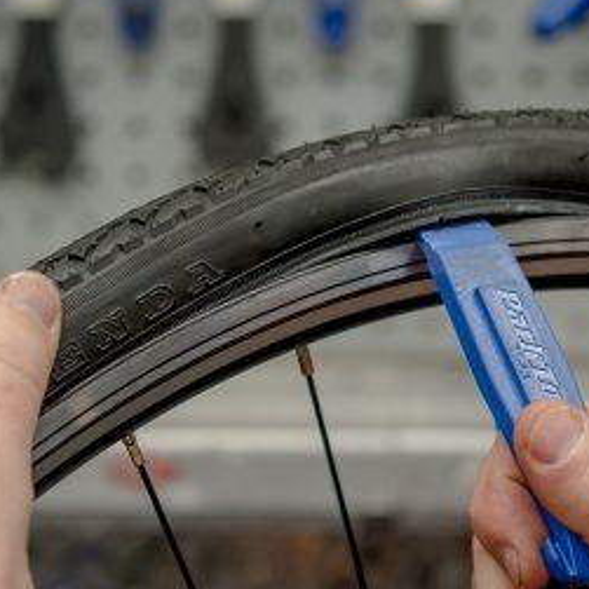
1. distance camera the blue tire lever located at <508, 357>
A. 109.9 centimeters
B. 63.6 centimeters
B
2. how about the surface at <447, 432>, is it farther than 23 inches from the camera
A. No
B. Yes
B
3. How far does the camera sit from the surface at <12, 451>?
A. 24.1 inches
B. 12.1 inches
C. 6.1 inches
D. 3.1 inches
A
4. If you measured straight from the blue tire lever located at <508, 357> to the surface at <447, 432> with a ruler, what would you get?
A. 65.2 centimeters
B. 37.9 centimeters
B
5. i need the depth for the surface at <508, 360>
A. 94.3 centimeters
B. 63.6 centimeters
B
